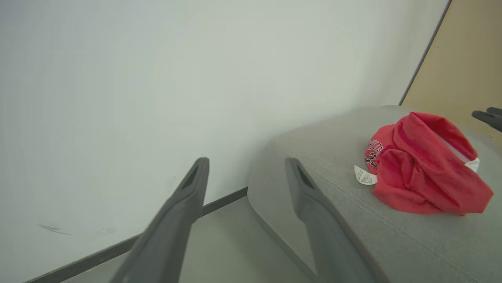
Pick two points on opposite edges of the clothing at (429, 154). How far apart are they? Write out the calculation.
Real span: about 17.0 cm
Opposite edges: (427, 213), (431, 114)
Span in the image = sqrt((431 - 427)^2 + (213 - 114)^2) = 99 px
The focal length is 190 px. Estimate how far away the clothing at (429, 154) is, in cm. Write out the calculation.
Distance from the camera = focal length * real span / span in the image = 190 * 17.0 / 99 = 32.6 cm
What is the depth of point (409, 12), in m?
0.84
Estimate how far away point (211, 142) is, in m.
0.53
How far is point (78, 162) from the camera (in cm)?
35.3
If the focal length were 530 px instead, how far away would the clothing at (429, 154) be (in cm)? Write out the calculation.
Distance from the camera = focal length * real span / span in the image = 530 * 17.0 / 99 = 91.0 cm
